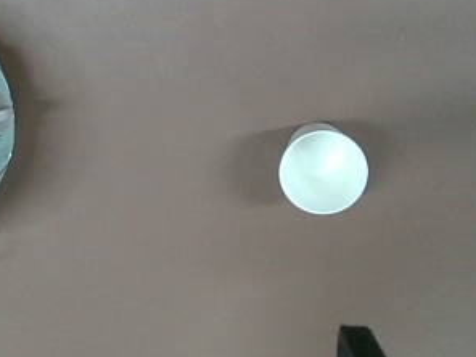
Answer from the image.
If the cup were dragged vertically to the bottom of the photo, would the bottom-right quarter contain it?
yes
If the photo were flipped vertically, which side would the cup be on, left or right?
right
